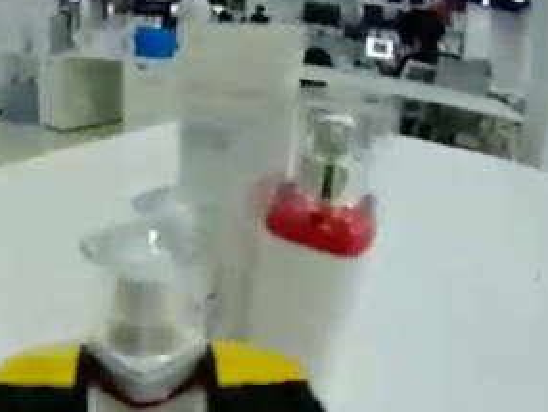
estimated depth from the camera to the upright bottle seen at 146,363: 87 mm
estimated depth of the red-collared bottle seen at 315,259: 127 mm
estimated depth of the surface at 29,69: 3323 mm
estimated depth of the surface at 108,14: 4912 mm
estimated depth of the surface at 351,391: 220 mm
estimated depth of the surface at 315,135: 130 mm
